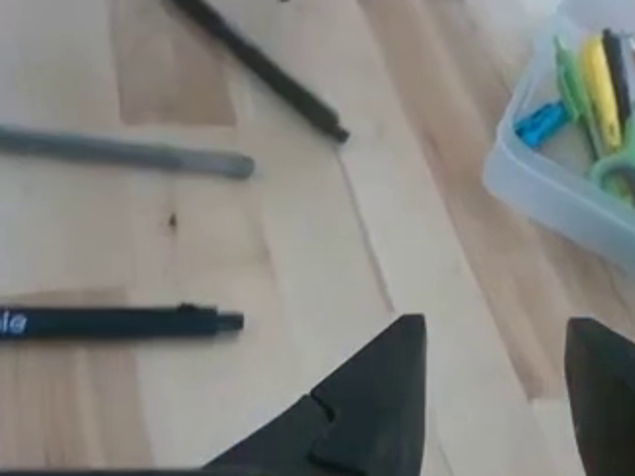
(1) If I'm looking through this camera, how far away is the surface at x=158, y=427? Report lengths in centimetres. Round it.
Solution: 21 cm
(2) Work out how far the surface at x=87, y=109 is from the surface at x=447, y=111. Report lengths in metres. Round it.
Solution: 0.17 m
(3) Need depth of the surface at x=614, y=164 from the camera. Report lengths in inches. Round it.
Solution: 12 in
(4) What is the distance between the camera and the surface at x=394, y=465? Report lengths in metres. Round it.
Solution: 0.07 m
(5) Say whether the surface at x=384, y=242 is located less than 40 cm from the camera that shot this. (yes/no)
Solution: Yes
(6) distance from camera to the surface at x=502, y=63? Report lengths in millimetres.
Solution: 378 mm
